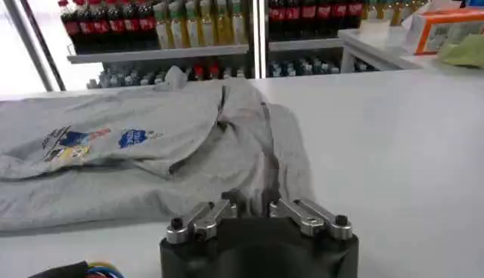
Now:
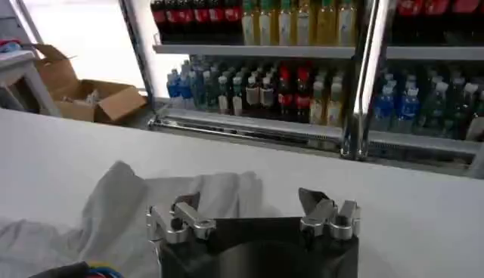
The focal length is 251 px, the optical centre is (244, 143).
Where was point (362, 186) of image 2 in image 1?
[258, 84]
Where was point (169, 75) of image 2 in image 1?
[88, 84]
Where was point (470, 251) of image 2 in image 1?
[302, 92]
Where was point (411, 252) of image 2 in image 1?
[281, 96]
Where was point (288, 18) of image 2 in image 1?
[195, 25]
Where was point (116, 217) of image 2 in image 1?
[124, 114]
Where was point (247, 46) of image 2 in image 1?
[163, 50]
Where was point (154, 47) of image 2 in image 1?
[69, 57]
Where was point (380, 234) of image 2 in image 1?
[268, 94]
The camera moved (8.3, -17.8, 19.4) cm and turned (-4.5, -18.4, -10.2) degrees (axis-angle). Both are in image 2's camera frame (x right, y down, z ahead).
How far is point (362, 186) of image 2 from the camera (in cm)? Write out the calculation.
In image 1: (258, 84)
Lens distortion: small
With the camera's turn undone = (258, 84) rotated by (4.5, 18.4, 10.2) degrees = (358, 68)
Parallax in y = 68 - 186 = -118 px
Pixels from centre = 68 - 143 = -75 px
Depth = (focal length * move down - pixels from centre * move ahead) / parallax = (251 * (-17.8) - (-75) * 19.4) / (-118) = (-4467.8 - (-1455)) / (-118) = -3012.8 / (-118) = 25.5 cm
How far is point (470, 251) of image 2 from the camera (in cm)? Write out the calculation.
In image 1: (302, 92)
Lens distortion: small
With the camera's turn undone = (302, 92) rotated by (4.5, 18.4, 10.2) degrees = (411, 83)
Parallax in y = 83 - 251 = -168 px
Pixels from centre = 83 - 143 = -60 px
Depth = (focal length * move down - pixels from centre * move ahead) / parallax = (251 * (-17.8) - (-60) * 19.4) / (-168) = (-4467.8 - (-1164)) / (-168) = -3303.8 / (-168) = 19.7 cm
